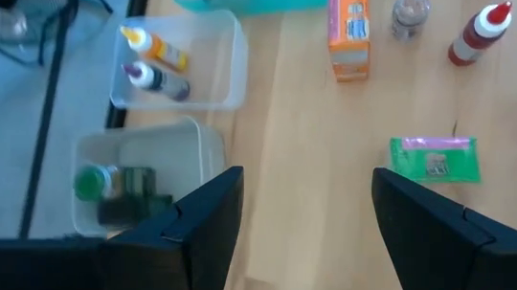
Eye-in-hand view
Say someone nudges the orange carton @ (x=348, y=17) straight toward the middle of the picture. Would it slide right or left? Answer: left
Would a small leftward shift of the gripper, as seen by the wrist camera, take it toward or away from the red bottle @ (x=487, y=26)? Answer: away from
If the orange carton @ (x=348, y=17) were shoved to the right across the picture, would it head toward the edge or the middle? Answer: the edge
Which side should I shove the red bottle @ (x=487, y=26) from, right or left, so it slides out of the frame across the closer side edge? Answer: left
